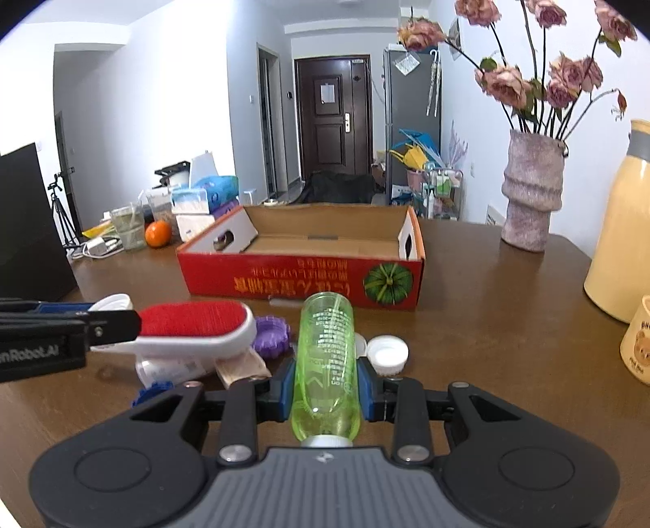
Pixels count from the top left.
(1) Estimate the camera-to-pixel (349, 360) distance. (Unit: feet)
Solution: 0.4
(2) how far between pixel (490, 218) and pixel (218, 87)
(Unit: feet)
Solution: 8.5
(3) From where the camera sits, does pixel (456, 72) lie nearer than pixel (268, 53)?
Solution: yes
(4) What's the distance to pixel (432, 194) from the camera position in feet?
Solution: 6.3
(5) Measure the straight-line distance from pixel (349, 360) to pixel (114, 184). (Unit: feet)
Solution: 13.5
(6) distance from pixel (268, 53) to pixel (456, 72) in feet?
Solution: 8.4
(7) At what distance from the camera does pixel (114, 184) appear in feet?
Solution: 9.7
